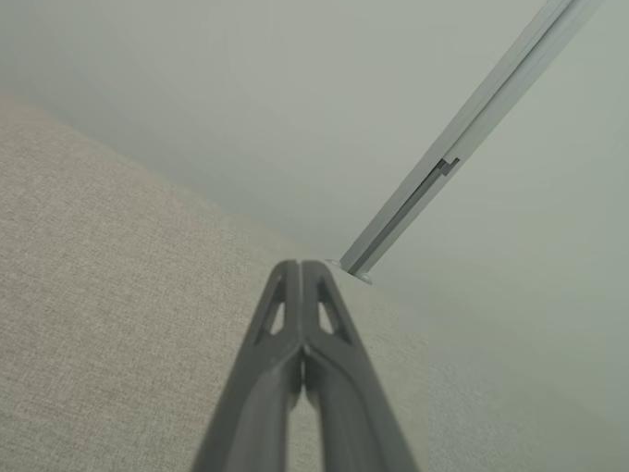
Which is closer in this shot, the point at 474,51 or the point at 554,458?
the point at 554,458

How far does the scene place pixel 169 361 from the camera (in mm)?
246

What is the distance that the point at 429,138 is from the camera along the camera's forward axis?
726 mm

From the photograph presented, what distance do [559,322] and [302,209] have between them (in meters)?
0.59

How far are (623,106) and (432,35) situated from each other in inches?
13.71

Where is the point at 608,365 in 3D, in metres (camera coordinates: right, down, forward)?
(0.650, 0.285, 0.987)

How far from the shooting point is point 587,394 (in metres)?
1.02

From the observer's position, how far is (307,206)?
762mm

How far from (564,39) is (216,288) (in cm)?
66.0

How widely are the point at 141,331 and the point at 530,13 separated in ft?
2.25

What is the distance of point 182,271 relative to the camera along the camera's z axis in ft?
1.03

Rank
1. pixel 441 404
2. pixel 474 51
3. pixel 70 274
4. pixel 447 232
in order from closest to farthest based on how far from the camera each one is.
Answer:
pixel 70 274 < pixel 441 404 < pixel 474 51 < pixel 447 232

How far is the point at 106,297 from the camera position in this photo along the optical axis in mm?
256

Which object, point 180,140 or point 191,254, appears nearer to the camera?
point 191,254

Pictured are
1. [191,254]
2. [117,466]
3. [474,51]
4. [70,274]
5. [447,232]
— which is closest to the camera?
[117,466]

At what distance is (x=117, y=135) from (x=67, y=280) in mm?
488

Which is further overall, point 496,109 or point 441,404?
point 496,109

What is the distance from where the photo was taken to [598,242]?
0.84 meters

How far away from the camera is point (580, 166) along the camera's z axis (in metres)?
0.77

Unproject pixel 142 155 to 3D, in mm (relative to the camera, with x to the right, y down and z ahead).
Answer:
(-263, -125, 692)

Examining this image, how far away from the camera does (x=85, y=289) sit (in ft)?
0.83

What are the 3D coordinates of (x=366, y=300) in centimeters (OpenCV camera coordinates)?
(5.3, 6.5, 45.7)

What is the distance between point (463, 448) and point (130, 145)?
0.60m
